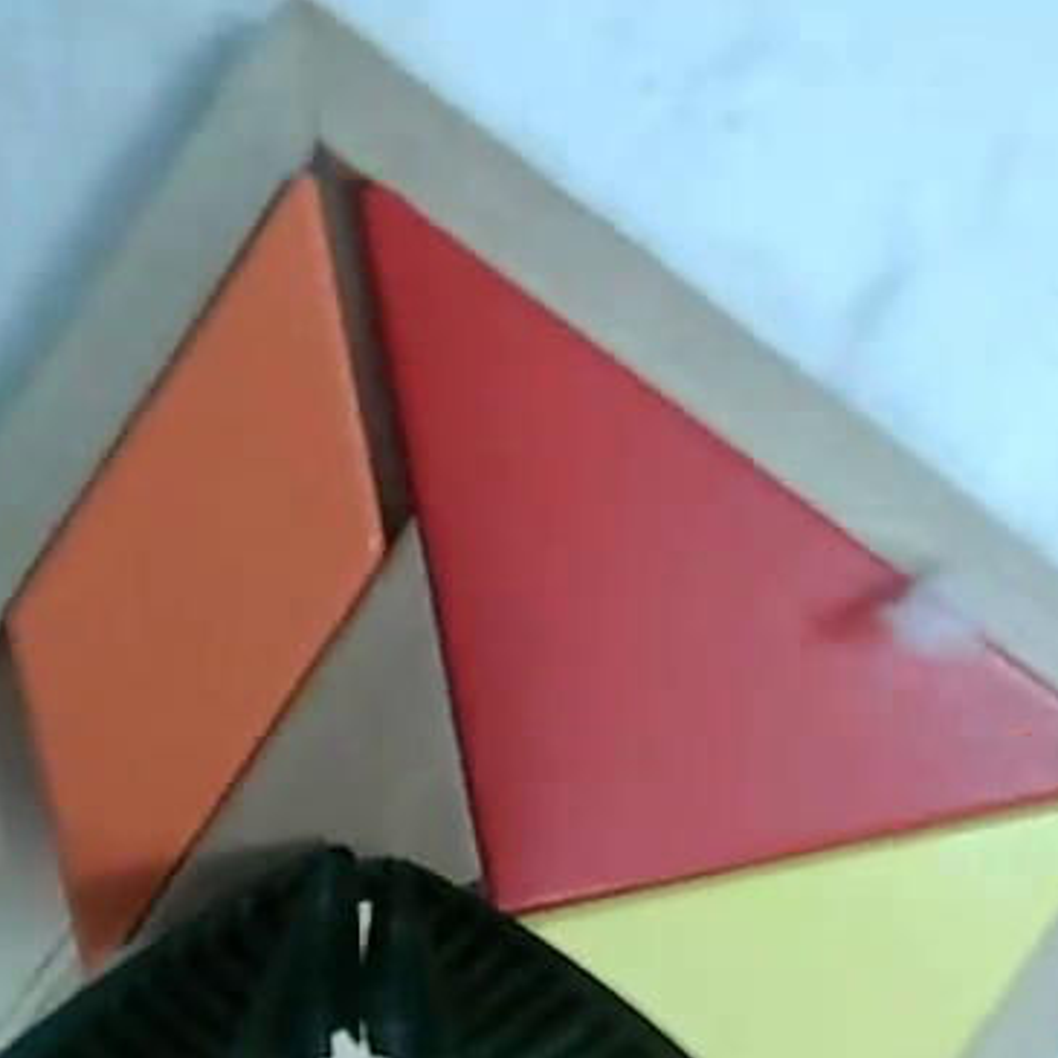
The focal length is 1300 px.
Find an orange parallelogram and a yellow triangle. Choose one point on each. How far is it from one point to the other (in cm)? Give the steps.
Orange parallelogram: pixel (213, 575), depth ≈ 11.4 cm
Yellow triangle: pixel (847, 966), depth ≈ 12.6 cm
Difference across the image ≈ 7.0 cm
Depth difference = 12.6 - 11.4 = 1.2 cm
Straight-line distance = √(difference across the image² + depth difference²) = √(7.0² + 1.2²) = 7.1 cm
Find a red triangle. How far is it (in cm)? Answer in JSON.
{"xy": [673, 636], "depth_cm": 11.9}
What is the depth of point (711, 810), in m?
0.122
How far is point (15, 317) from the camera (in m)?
0.115
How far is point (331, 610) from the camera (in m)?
0.115
